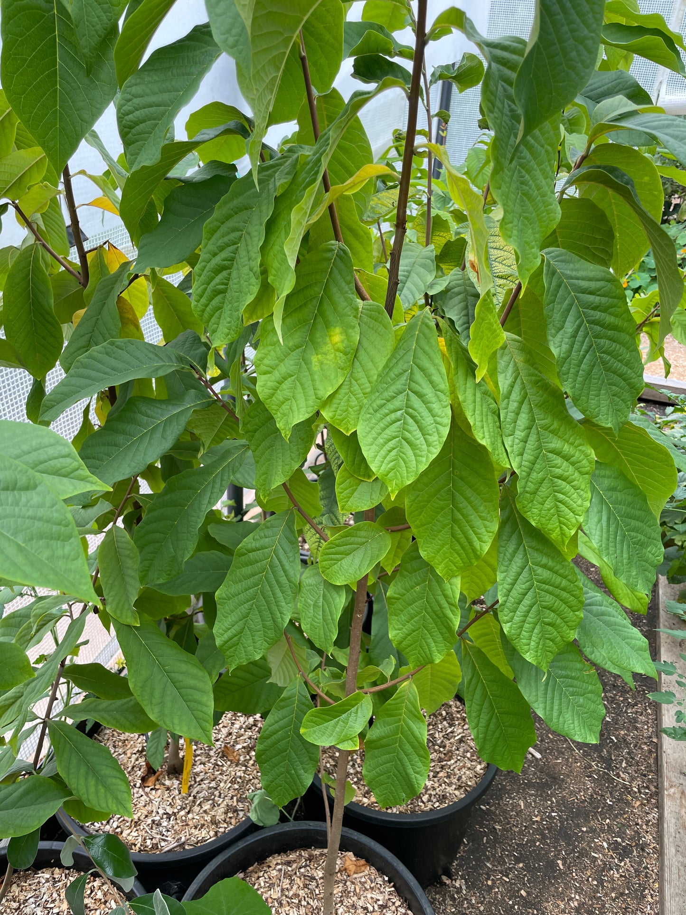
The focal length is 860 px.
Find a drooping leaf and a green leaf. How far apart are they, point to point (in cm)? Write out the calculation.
Drooping leaf: at (543, 446), depth ≈ 83.7 cm
Green leaf: at (310, 338), depth ≈ 83.6 cm
Difference across the image ≈ 25.0 cm
Depth difference = 83.7 - 83.6 = 0.1 cm
Straight-line distance = √(difference across the image² + depth difference²) = √(25.0² + 0.1²) = 25.0 cm
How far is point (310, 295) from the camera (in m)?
0.84
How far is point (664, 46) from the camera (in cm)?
86.2
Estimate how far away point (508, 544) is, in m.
0.92
